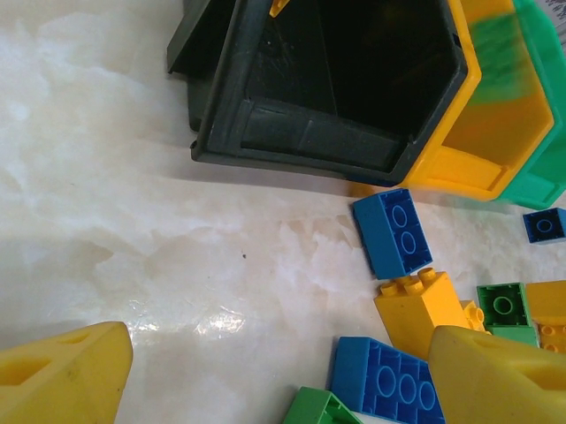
camera to the faint sheen near column 212, row 322 distance pls
Report lengths in m. Format: JSON
Answer: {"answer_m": 0.142}
Find which of the point at column 459, row 39 and the point at column 202, row 333 lies farther from the camera. Format: JSON
Answer: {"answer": "point at column 459, row 39"}
whats closer to the camera the point at column 462, row 67 or the point at column 430, row 277
Format: JSON
Answer: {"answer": "point at column 462, row 67"}
What's the as-the-crow-flies distance from the point at column 430, row 277 to the faint sheen near column 212, row 322 (m)? Format: JSON
Answer: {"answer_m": 0.123}
